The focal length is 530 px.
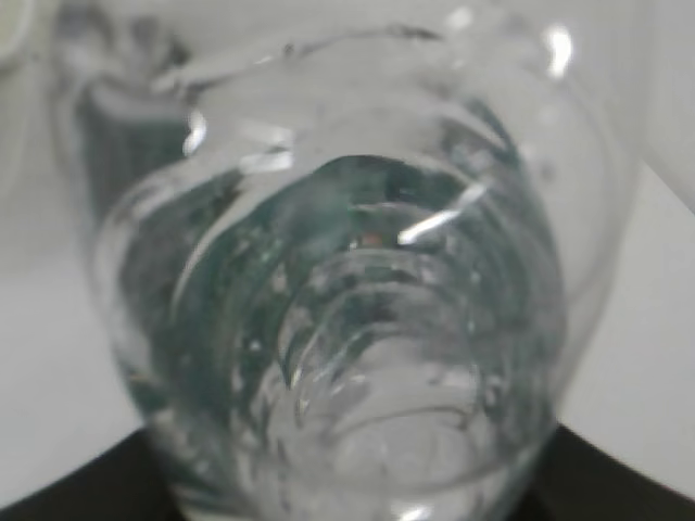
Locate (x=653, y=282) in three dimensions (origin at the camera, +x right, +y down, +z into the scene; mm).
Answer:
(241, 33, 427)

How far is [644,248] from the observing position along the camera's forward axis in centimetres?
43.9

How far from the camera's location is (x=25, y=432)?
204 mm

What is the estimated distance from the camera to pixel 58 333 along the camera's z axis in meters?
0.223

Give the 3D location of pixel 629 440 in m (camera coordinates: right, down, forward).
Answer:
(0.180, 0.128, 0.347)

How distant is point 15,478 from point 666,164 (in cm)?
49.9

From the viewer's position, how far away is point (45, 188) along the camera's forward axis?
0.245 meters

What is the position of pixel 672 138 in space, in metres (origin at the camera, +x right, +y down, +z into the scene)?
(0.266, -0.085, 0.444)

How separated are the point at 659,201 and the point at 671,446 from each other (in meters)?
0.216

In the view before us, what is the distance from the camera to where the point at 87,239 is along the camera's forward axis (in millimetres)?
244

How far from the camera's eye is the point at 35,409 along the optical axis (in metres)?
0.208

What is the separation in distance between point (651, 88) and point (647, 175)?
0.298 feet

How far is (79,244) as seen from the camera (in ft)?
0.794

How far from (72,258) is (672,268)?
444 millimetres

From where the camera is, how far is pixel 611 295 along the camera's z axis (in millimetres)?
398

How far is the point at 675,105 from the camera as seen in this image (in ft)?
1.397

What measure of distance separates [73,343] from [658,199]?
0.470 metres

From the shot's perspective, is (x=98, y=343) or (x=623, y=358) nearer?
(x=98, y=343)

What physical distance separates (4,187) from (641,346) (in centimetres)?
40.7

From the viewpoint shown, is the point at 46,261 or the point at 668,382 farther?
the point at 668,382
